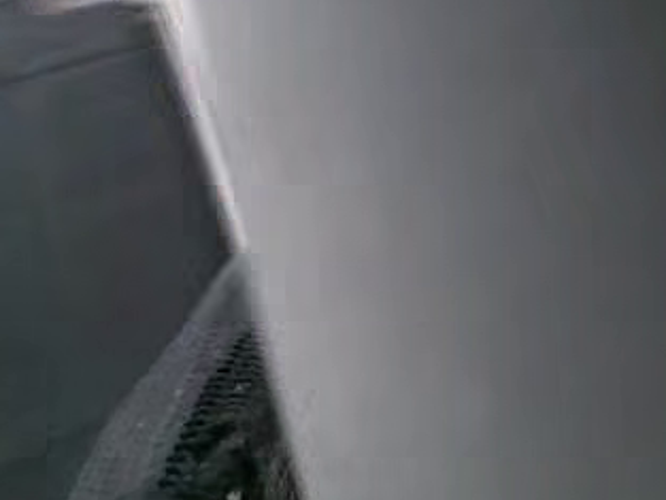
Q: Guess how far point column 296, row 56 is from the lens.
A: 4.8 centimeters
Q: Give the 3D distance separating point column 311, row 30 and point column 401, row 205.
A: 1.1 centimeters
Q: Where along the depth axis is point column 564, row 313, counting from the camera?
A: 4.8 centimeters
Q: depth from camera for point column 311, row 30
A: 4.6 centimeters
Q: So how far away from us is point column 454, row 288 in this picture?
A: 5.0 centimeters
